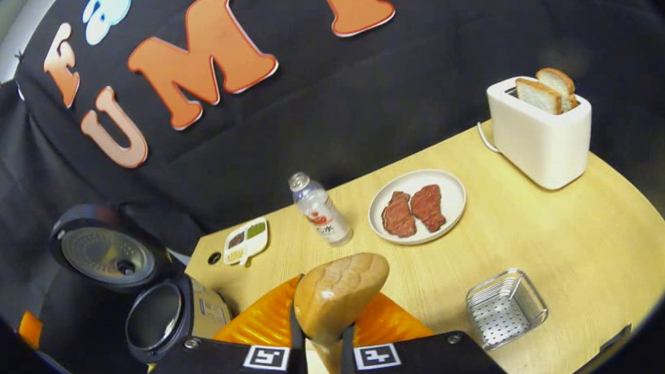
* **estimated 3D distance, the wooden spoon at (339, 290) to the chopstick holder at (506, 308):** 12.0 inches.
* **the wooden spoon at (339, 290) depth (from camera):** 3.5 inches.
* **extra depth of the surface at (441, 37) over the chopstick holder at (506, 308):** 9.5 inches.
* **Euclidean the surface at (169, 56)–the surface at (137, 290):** 24.6 inches.
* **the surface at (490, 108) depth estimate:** 17.0 inches.
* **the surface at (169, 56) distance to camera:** 18.1 inches.
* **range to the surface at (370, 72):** 21.5 inches.
